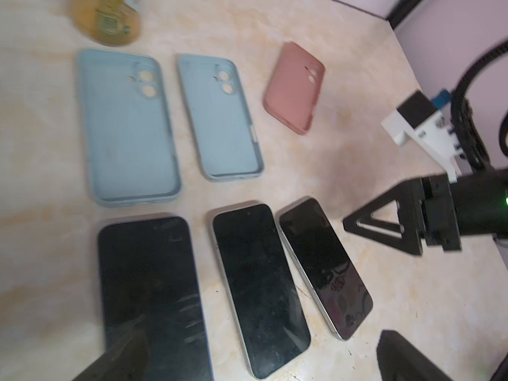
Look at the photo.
Identify whether the peeled-back case @ x=212, y=89 is left or right of the gripper in the image.
[A] left
[B] right
=> A
The pink phone case @ x=292, y=93 — how far ahead of the fingertips along the approach axis?
[A] 68 cm
[B] 33 cm
=> B
remaining end effector advance to the peeled-back case @ x=212, y=89?
[A] 50 cm
[B] 26 cm
[C] 97 cm
[D] 187 cm
=> B
In image terms, is the pink phone case @ x=292, y=93 left of the end effector?
[A] No
[B] Yes
=> A
What vertical correction in the tool frame aligns the tool tip with the peeled-back case @ x=212, y=89?
[A] up: 7 cm
[B] down: 7 cm
=> A
